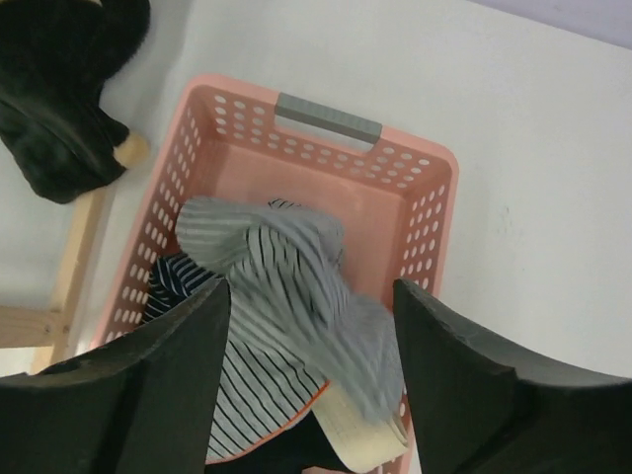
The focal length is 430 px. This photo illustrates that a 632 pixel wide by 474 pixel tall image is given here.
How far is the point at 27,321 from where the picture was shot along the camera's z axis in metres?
0.296

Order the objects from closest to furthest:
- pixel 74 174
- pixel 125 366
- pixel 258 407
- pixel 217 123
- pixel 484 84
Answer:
pixel 125 366 < pixel 258 407 < pixel 74 174 < pixel 217 123 < pixel 484 84

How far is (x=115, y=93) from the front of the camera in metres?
0.373

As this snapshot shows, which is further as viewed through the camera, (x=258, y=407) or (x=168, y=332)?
(x=258, y=407)

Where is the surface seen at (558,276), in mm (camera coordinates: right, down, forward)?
(235, 38, 411)

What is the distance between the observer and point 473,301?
0.390 metres

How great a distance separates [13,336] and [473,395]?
314mm

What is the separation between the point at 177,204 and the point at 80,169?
72mm

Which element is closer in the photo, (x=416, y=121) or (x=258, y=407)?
(x=258, y=407)

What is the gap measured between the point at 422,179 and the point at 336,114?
0.095m

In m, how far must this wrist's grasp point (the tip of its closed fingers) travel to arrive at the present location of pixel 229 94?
0.210

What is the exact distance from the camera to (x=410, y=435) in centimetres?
25.4

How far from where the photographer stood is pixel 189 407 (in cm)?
10.2

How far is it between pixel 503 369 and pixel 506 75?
46.0cm

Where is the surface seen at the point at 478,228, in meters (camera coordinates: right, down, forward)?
(0.155, -0.008, 0.407)

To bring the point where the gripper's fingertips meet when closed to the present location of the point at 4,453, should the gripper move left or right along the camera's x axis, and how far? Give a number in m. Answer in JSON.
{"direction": "left", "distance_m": 0.033}

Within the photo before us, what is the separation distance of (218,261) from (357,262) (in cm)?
14.3

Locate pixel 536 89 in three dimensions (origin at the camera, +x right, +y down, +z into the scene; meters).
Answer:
(0.236, -0.158, 0.455)

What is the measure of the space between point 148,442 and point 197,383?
0.030m

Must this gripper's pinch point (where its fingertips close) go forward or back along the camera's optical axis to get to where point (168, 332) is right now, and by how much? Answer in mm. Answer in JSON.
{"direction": "back", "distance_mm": 55}

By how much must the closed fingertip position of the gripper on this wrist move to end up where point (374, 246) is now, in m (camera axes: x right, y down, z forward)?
(0.055, -0.009, 0.234)

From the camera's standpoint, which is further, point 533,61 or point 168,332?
point 533,61

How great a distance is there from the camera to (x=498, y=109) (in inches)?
17.35

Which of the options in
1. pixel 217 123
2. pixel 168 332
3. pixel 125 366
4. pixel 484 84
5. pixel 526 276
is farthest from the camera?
pixel 484 84

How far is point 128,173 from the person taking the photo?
360 millimetres

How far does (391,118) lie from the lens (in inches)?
16.39

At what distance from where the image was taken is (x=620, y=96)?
1.553 feet
